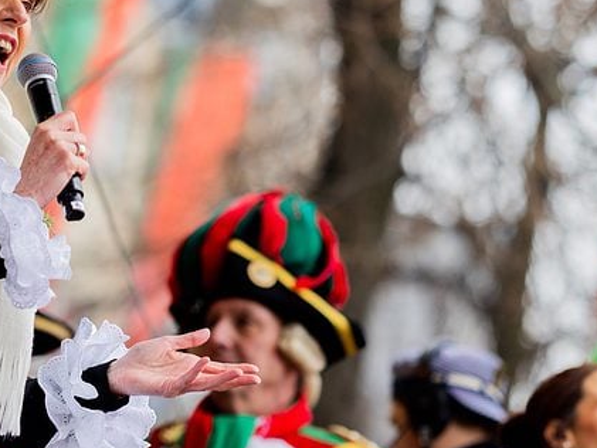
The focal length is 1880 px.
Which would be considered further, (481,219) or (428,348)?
(481,219)

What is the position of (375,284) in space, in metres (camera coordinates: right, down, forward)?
(0.39, 0.31, 9.61)

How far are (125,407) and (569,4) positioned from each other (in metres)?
7.03

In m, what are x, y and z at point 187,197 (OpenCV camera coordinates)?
(-0.83, -0.20, 14.04)

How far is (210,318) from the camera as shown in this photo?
4265 millimetres

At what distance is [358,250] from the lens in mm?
9421

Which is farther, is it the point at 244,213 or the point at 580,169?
the point at 580,169

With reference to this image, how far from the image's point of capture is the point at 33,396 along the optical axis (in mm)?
2716

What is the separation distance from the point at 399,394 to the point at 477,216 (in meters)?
4.78

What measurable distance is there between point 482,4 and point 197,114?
25.0 ft

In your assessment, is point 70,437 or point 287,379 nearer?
point 70,437

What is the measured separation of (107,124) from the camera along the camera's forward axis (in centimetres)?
1763

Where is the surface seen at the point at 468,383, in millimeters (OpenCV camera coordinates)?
(453, 425, 5033)

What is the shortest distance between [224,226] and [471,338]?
638 centimetres

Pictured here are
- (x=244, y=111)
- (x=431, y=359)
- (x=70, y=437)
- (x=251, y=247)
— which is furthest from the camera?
(x=244, y=111)

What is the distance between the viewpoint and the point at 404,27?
31.7 ft

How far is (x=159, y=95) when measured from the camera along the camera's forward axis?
17.8m

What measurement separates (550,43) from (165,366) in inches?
277

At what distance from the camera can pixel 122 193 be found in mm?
15334

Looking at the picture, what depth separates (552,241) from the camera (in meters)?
9.68

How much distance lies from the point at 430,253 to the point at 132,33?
697 cm

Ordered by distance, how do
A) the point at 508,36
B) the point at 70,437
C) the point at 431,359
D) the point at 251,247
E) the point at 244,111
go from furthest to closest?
1. the point at 244,111
2. the point at 508,36
3. the point at 431,359
4. the point at 251,247
5. the point at 70,437

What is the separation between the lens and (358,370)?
891 centimetres
